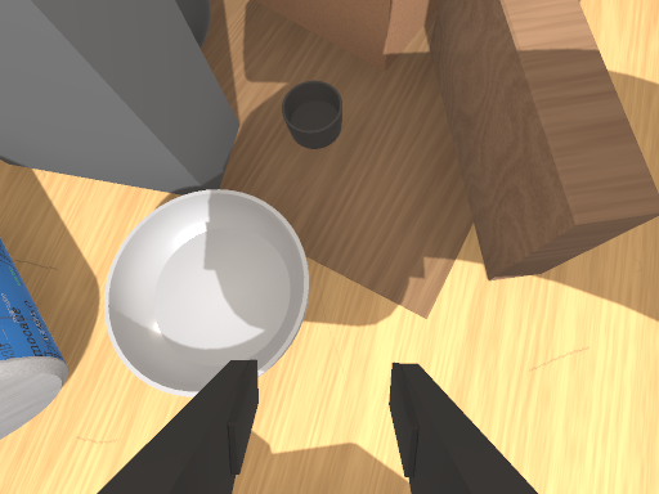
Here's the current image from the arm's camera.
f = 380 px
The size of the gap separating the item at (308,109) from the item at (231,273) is 1.7 inches.
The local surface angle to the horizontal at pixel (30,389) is 90 degrees.
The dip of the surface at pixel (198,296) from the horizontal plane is 0 degrees.
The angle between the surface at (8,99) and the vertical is 0 degrees.
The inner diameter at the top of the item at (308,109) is 1.1 inches.
